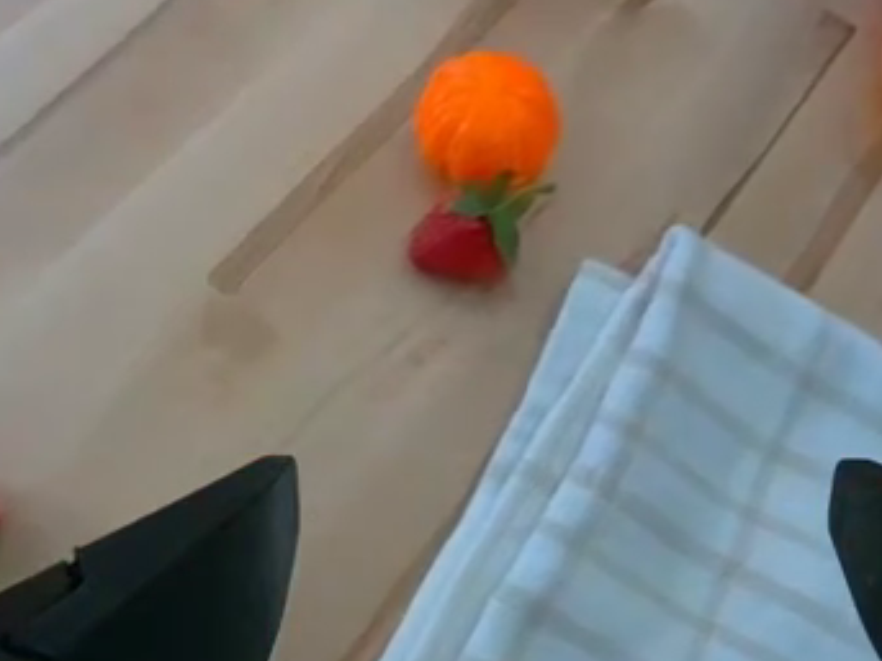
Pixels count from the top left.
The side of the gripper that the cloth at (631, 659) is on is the right.
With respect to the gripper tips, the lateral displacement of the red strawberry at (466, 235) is 2 cm to the left.
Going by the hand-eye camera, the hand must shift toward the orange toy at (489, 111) up.
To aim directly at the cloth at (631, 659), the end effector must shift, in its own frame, down.
